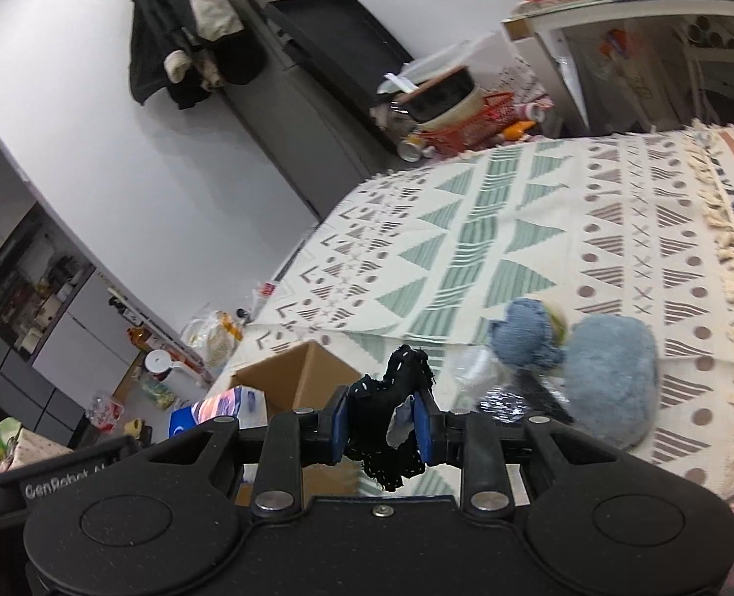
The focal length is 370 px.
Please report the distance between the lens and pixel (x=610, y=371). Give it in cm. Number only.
18.8
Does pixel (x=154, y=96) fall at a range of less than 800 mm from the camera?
No.
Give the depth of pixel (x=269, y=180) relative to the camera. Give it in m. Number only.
1.682
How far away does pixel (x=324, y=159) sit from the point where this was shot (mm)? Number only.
1531
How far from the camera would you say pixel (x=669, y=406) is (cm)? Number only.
19.7
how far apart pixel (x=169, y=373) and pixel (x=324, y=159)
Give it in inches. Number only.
45.3
